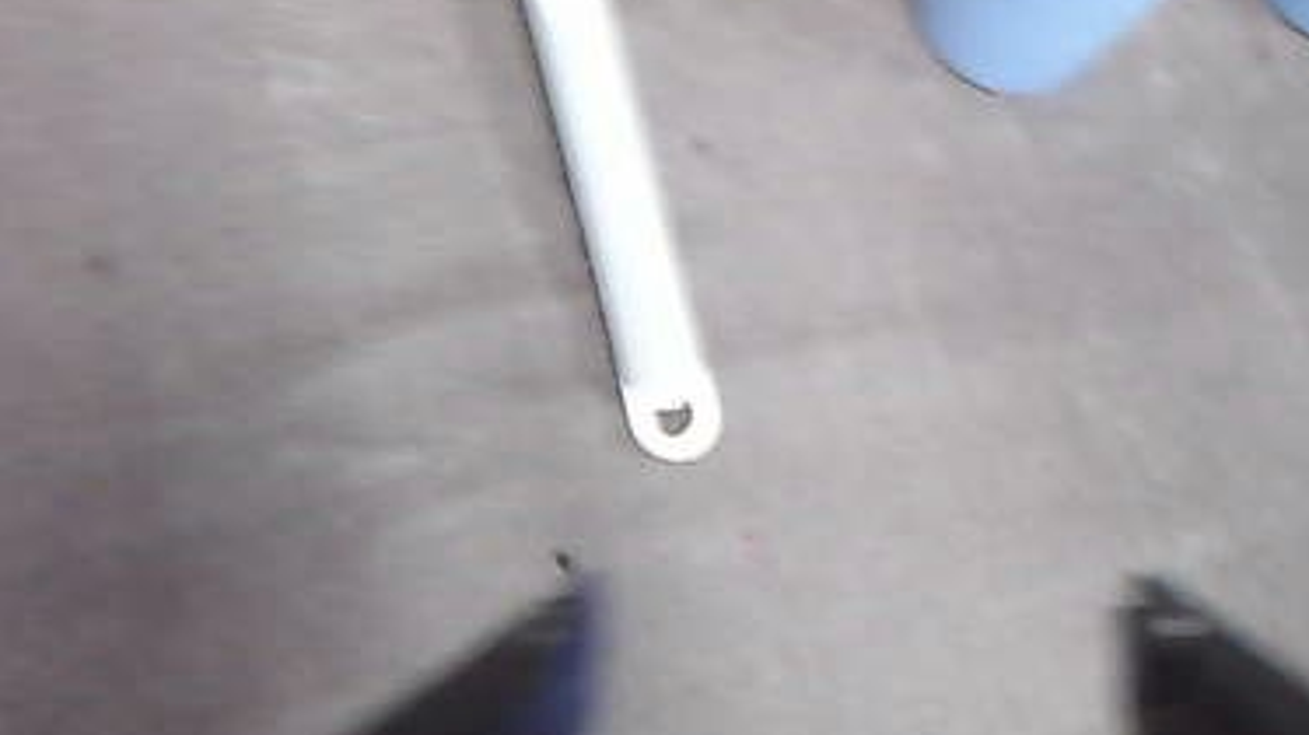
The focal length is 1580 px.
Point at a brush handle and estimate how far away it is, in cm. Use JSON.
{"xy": [670, 397], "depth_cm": 37.5}
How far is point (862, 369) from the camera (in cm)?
40.0
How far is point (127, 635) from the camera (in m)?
0.317
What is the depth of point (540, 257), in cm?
38.6
